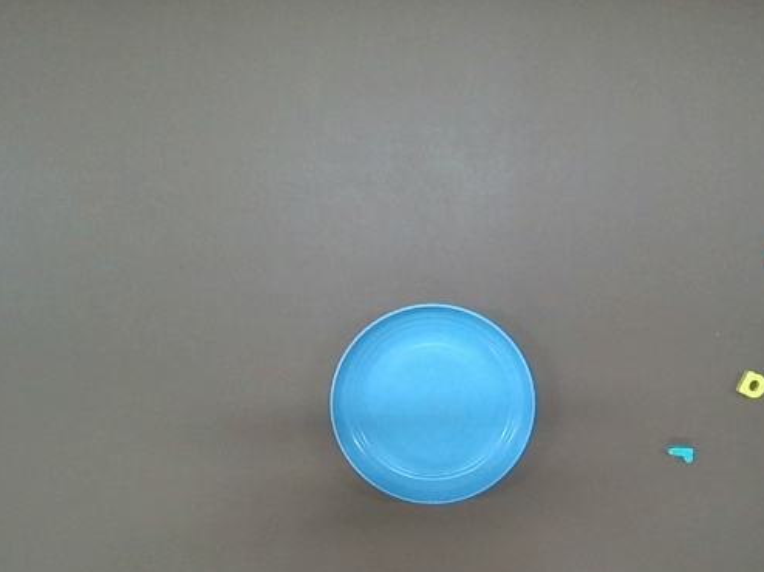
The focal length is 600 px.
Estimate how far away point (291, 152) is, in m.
0.558
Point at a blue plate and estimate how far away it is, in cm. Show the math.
Position in the image: (432, 405)
Edge pixels: (330, 404), (535, 404)
Span in pixels = 535 - 330 = 205 px
Real span ≈ 19.9 cm
Distance = focal length · real span / span in pixels = 600 · 19.9 / 205 = 58.2 cm
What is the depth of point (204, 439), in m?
0.602
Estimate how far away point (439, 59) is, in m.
0.548
